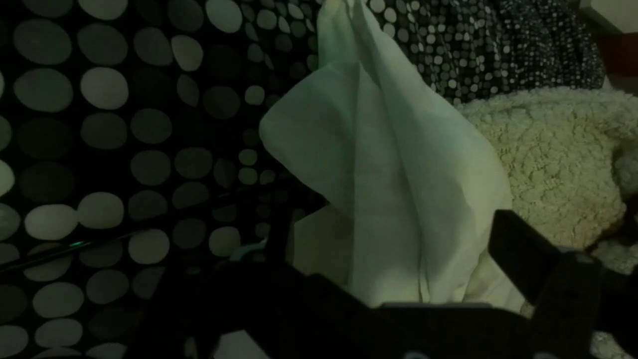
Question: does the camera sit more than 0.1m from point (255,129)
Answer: Yes.

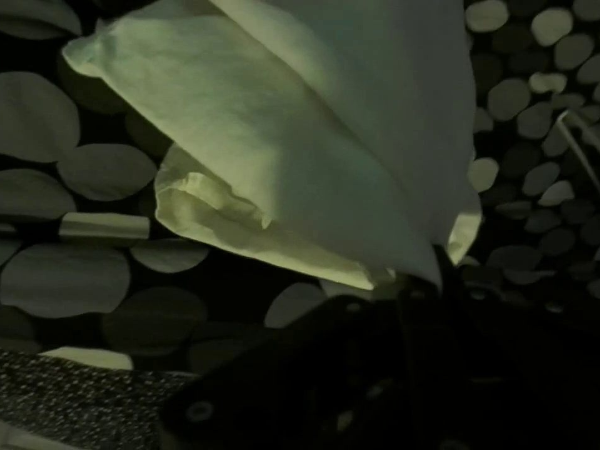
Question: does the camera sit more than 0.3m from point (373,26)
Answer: No.

